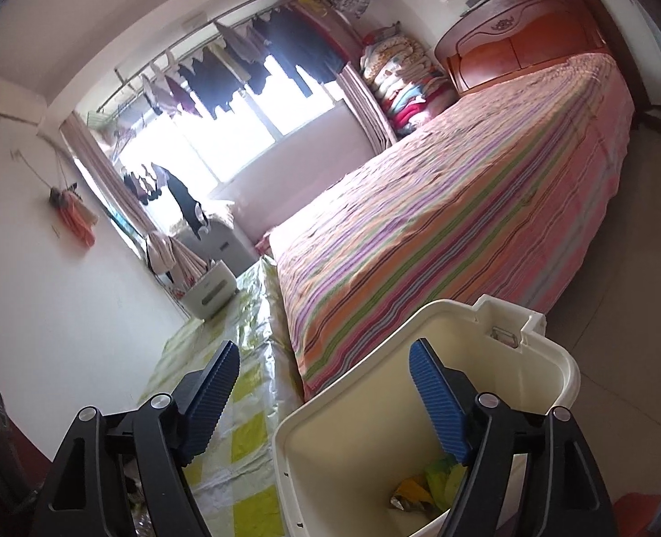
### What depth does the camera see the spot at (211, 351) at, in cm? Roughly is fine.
59 centimetres

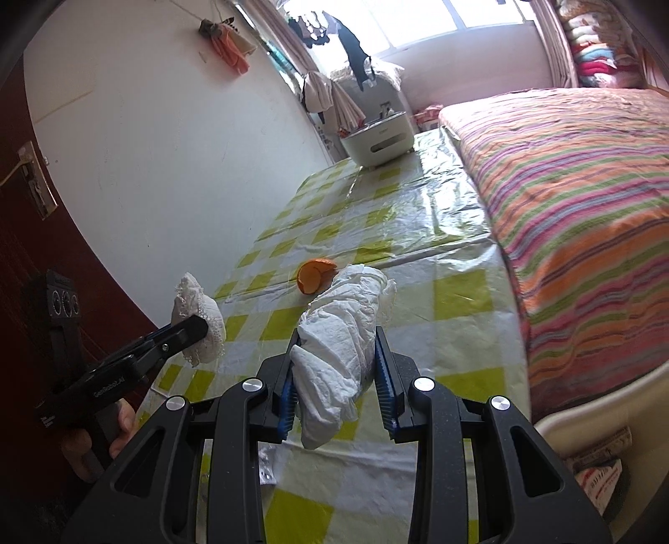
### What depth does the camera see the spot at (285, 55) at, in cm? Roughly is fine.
124 centimetres

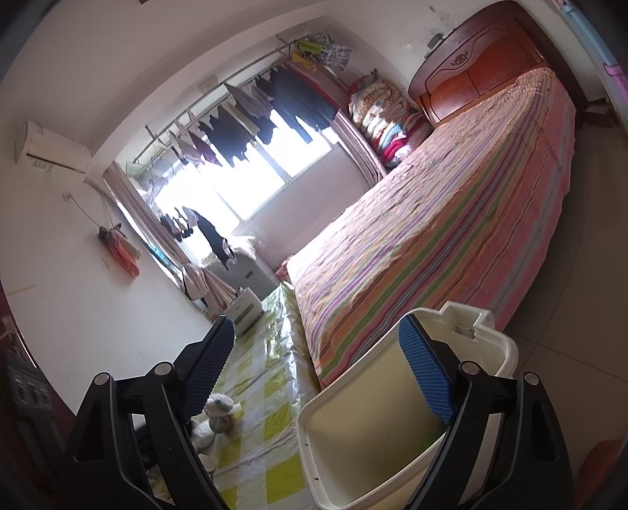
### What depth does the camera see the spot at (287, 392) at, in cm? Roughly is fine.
34 centimetres

